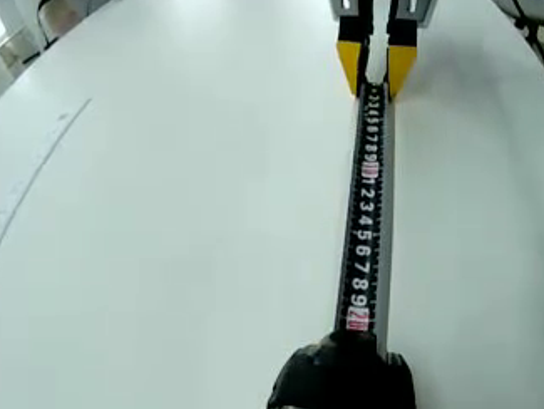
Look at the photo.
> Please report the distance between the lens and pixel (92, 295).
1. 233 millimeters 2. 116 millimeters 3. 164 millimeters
1
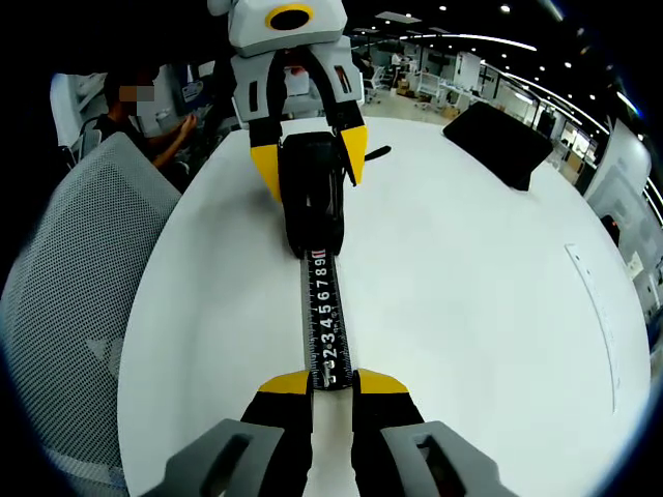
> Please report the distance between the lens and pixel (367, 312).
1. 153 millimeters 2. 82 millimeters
1
